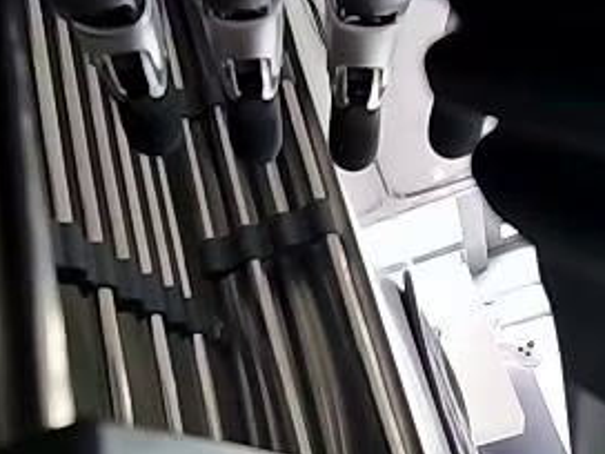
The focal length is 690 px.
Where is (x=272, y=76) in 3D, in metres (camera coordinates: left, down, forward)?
(0.007, -0.036, 0.176)

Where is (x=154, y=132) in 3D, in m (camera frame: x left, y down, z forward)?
(0.036, -0.023, 0.180)

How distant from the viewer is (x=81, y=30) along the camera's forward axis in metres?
0.139

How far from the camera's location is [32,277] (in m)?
0.089

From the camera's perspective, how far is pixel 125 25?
0.462ft

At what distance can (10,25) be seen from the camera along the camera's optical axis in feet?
0.347

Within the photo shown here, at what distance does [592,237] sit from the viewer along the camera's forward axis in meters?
0.058

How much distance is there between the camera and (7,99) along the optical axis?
96 mm

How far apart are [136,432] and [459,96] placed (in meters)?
0.042

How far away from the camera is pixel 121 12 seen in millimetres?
134

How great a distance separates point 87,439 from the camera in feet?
0.151

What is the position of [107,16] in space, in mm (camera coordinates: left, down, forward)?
(35, -38, 136)

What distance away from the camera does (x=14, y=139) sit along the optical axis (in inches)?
3.63

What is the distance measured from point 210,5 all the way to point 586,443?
0.364ft
